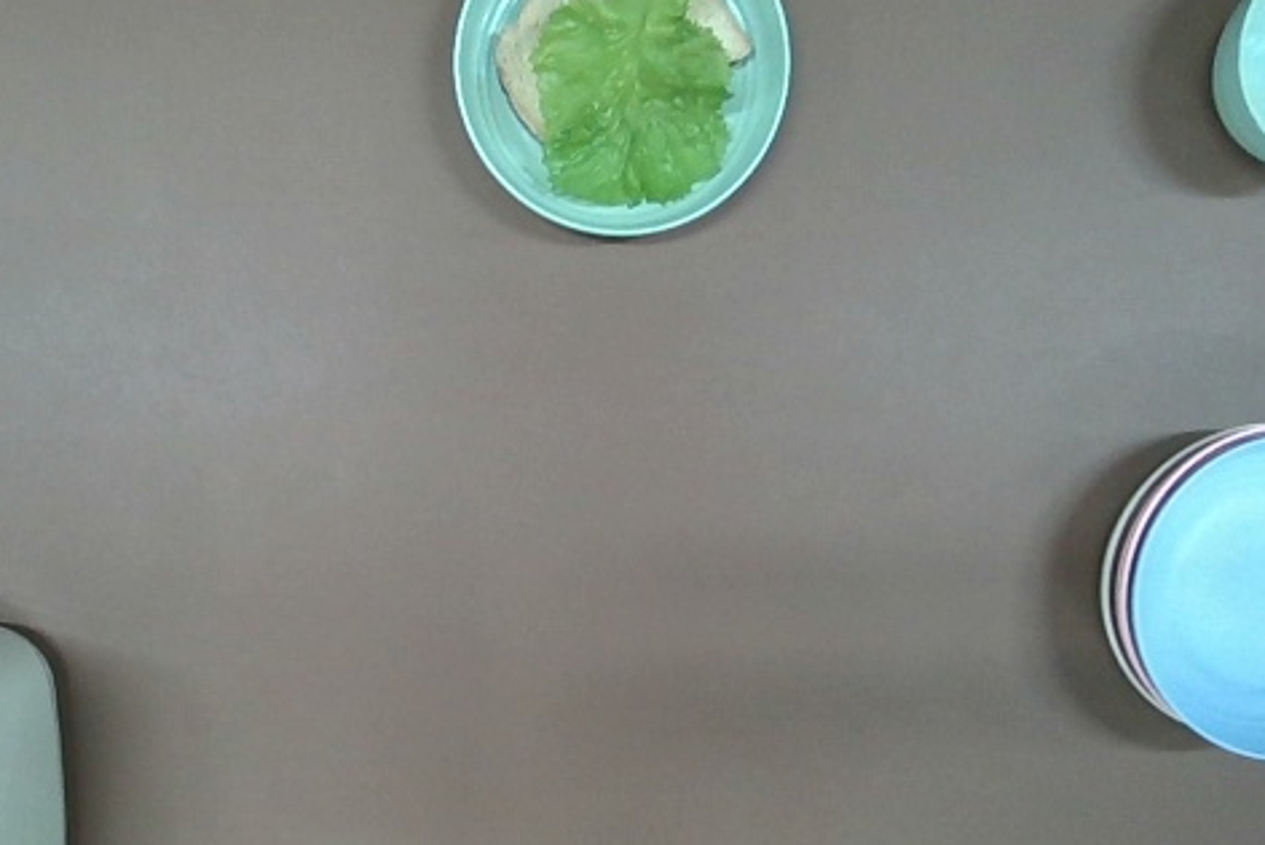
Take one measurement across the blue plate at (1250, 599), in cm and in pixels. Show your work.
Actual size ≈ 18.7 cm
Edges: (1231, 452), (1231, 749)
Apparent size = 749 − 452 = 297 px
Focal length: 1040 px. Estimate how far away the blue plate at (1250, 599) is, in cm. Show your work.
Distance = focal length × actual size ÷ apparent size = 1040 × 18.7 ÷ 297 = 65.5 cm
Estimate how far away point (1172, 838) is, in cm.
68.5
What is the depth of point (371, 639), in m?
0.666
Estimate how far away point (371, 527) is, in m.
0.659
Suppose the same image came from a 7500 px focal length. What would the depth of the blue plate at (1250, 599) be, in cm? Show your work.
Distance = focal length × actual size ÷ apparent size = 7500 × 18.7 ÷ 297 = 472.2 cm
